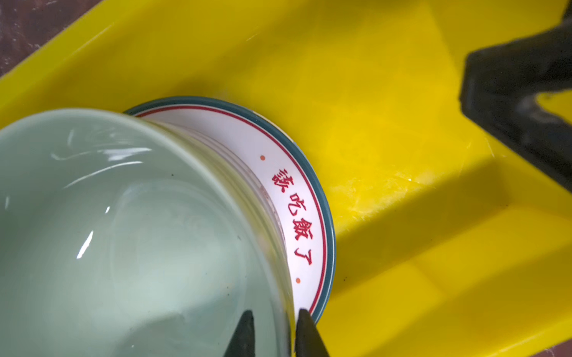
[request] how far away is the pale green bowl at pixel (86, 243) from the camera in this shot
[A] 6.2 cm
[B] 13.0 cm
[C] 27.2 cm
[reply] B
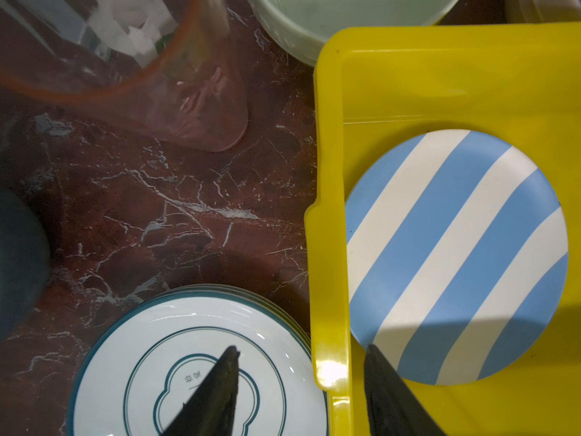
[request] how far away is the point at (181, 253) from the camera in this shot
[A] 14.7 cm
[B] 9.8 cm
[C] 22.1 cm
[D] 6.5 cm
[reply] C
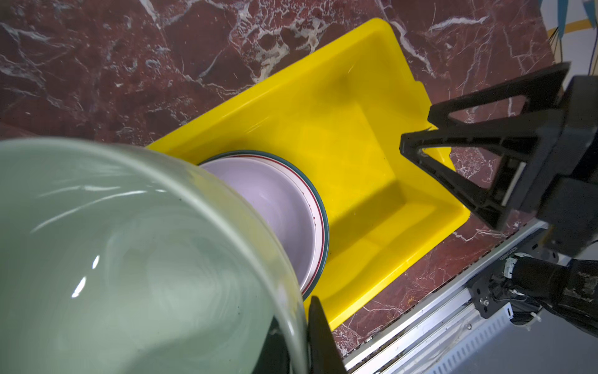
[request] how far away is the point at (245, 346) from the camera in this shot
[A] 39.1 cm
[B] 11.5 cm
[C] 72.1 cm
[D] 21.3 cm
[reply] B
